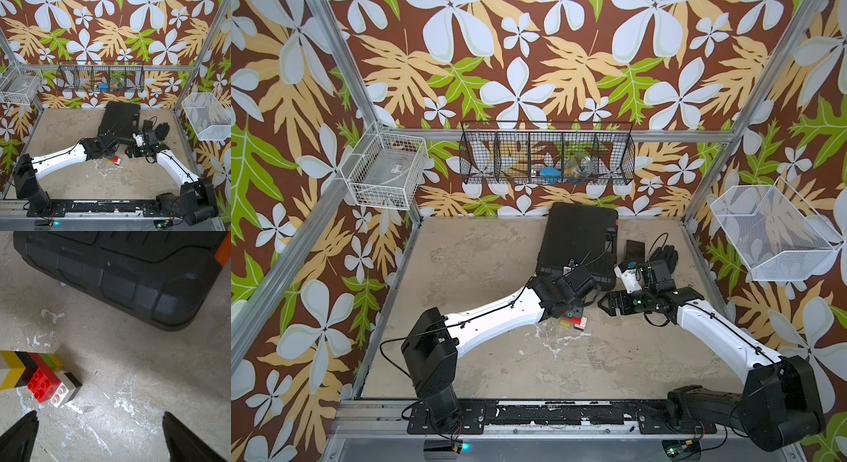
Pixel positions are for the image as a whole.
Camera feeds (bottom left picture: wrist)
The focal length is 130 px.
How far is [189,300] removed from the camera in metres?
0.11

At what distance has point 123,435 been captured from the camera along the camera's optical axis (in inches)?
7.41

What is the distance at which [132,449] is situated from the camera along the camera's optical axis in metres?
0.18

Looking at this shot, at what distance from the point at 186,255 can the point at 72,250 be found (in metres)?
0.12

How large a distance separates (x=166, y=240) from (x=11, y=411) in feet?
1.17

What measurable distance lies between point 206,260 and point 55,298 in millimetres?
226

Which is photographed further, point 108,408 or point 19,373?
point 108,408

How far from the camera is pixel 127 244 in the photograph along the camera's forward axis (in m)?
0.13

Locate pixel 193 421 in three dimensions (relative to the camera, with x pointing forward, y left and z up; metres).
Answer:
(0.171, -0.091, -0.084)

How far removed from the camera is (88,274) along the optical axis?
140 mm

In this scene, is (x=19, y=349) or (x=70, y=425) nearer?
(x=70, y=425)

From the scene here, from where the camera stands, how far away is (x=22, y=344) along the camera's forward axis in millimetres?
249

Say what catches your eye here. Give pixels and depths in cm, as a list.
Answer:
- giraffe (9, 370): 12.5 cm

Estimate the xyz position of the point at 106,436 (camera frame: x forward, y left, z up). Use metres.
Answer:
(0.193, 0.015, -0.124)

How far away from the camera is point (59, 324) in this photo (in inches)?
9.08

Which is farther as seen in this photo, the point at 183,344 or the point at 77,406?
the point at 77,406

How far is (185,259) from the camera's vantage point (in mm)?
113

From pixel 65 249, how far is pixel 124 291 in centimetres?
8.9
